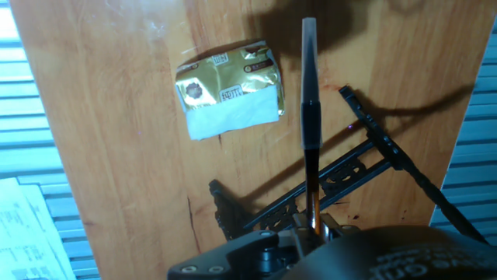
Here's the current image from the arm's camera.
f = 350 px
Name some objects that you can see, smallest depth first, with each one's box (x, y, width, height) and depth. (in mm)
gold tissue pack: [176, 41, 109, 75], 412 mm
black metal stand: [210, 86, 276, 157], 453 mm
white paper sheet: [0, 178, 75, 102], 568 mm

